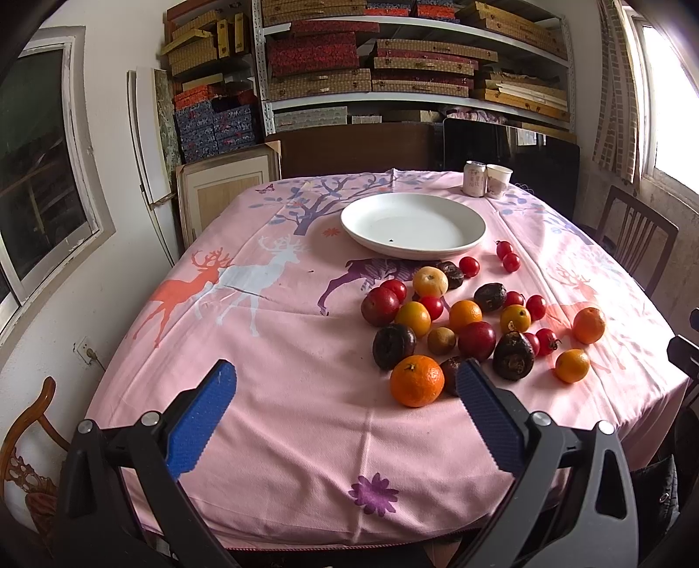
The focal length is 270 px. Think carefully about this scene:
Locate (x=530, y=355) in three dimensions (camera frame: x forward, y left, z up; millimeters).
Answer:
(203, -173, -63)

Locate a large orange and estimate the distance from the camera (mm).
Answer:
(416, 380), 195 mm

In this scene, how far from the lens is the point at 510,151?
112.5 centimetres

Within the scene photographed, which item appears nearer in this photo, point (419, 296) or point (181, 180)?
point (419, 296)

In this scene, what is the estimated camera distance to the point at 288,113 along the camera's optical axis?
1212mm

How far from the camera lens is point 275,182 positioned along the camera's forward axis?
81.6 centimetres

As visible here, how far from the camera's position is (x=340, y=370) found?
9.81 inches

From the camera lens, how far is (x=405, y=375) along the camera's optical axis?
7.91 inches

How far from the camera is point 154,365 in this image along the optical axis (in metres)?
0.238

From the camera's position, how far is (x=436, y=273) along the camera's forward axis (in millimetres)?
313

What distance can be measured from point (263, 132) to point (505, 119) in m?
1.450

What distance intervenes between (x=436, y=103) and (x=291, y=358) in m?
1.536

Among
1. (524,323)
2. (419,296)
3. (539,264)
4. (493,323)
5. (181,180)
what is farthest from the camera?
(181,180)

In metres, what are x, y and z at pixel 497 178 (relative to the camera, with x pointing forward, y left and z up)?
(0.582, -0.397, 0.286)

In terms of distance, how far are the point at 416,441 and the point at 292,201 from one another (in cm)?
61.2

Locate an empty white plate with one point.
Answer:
(413, 225)

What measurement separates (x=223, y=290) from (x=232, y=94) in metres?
1.666

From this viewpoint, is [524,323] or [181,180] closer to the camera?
[524,323]

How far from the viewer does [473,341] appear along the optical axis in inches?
9.06
